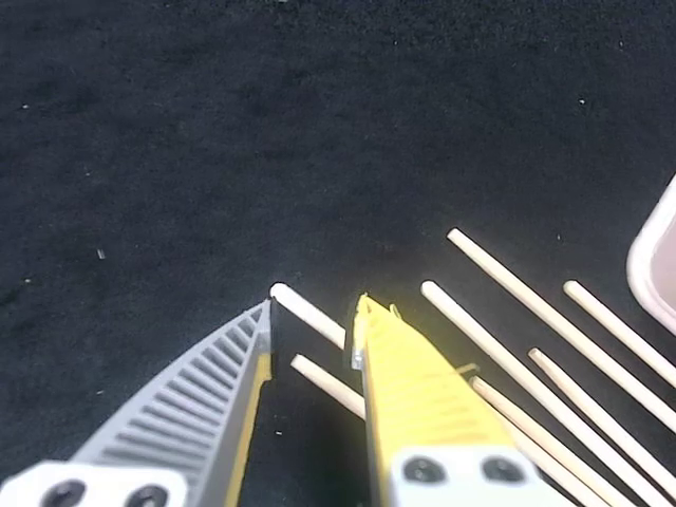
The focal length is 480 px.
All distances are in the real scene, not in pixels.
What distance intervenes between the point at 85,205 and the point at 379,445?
127mm

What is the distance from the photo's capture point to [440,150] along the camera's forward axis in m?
0.183

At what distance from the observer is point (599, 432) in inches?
6.70

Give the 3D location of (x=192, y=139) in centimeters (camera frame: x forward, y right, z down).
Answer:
(17.0, -4.7, -3.8)

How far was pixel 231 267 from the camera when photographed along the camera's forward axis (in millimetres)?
163

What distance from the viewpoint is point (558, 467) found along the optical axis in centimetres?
16.4

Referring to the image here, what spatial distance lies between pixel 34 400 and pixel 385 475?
12.1cm

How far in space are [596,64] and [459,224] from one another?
0.313 ft

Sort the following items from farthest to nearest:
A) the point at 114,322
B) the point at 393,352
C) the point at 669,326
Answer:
the point at 669,326 → the point at 114,322 → the point at 393,352

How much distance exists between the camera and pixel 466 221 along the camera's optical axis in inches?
7.04

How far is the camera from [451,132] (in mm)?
185

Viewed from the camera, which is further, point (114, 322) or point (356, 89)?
point (356, 89)

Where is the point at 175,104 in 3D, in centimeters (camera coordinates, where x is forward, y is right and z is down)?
(17.2, -5.4, -5.1)

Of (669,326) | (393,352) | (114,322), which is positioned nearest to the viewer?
(393,352)

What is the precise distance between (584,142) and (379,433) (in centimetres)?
16.1

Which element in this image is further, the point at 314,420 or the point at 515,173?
the point at 515,173

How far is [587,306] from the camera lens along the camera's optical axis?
177 mm

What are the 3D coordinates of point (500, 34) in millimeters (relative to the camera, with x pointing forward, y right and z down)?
(197, 71, -87)

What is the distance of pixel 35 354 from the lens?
0.490 ft

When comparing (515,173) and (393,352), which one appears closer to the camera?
(393,352)

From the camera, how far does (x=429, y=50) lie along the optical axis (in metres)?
0.191

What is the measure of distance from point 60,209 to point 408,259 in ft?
0.390

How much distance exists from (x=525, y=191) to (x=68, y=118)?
167mm
